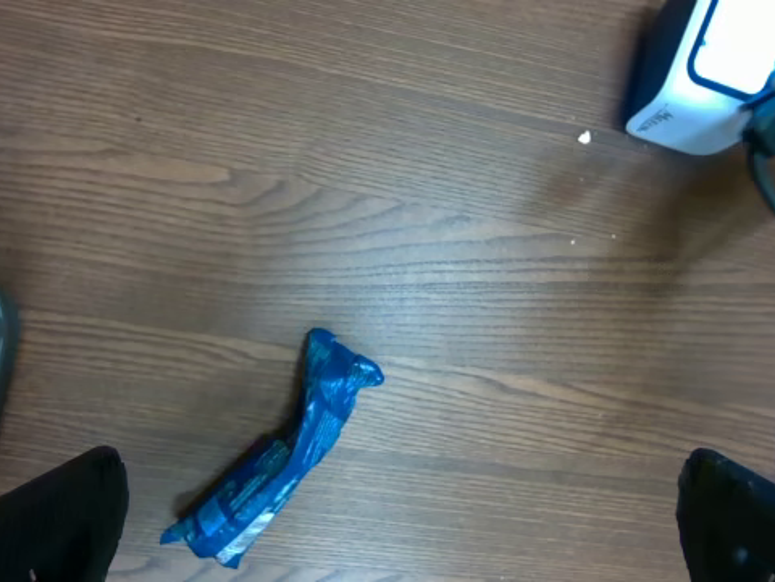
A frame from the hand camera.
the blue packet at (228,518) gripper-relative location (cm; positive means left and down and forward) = [11.0, 21.0, 17.0]
